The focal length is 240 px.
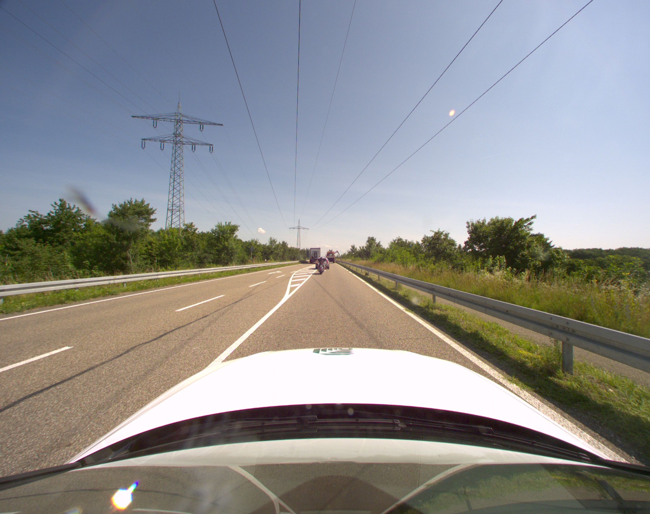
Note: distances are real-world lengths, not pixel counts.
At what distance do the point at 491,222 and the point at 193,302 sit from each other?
1080 inches

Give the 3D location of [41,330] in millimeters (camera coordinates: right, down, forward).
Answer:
(-6186, 1590, 5219)

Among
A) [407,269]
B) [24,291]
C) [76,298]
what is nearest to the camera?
[24,291]

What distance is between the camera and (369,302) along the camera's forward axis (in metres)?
8.34

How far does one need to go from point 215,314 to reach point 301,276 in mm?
13852

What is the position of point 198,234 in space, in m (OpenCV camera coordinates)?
(-14.29, -2.22, 26.45)

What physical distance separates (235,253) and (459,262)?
29.8 metres

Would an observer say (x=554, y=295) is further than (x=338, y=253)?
No

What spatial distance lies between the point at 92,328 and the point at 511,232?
25.7m

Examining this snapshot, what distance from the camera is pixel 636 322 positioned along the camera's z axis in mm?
4933

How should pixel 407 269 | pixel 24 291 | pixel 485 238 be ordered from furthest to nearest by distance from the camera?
pixel 485 238
pixel 407 269
pixel 24 291

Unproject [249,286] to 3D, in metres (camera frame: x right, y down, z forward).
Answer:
(-4.23, 1.64, 12.92)

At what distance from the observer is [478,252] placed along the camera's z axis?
25105mm

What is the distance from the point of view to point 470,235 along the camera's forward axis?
24.3 m

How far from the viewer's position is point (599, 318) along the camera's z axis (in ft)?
18.3

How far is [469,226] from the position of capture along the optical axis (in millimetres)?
26195

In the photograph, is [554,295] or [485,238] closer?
[554,295]

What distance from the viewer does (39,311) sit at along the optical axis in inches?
281

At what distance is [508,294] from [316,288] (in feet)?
25.4

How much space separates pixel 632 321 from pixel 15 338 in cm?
1226

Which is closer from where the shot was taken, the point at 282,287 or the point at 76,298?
the point at 76,298

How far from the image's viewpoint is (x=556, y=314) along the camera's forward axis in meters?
6.50

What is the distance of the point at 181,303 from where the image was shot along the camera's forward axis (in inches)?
329
